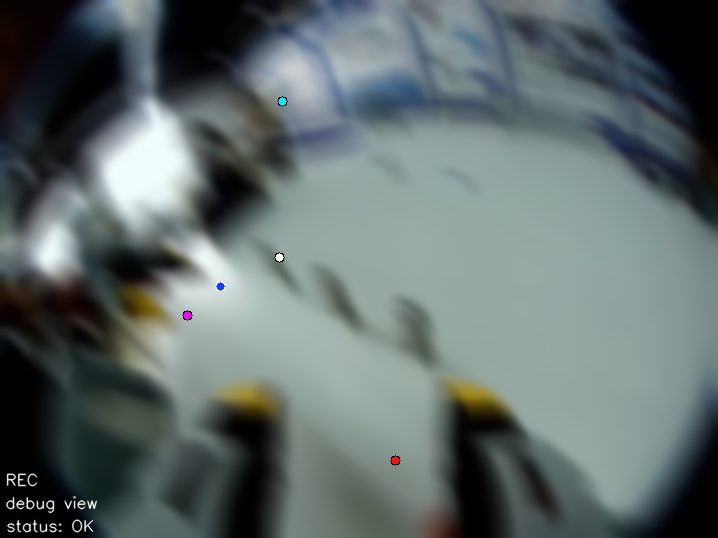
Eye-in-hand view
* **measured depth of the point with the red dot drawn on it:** 127 mm
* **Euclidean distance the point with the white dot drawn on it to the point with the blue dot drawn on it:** 120 mm
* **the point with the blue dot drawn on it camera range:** 345 mm
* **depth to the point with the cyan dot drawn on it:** 2694 mm
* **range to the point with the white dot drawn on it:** 353 mm
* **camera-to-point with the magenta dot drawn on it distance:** 314 mm
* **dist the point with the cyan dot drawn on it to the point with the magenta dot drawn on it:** 3748 mm
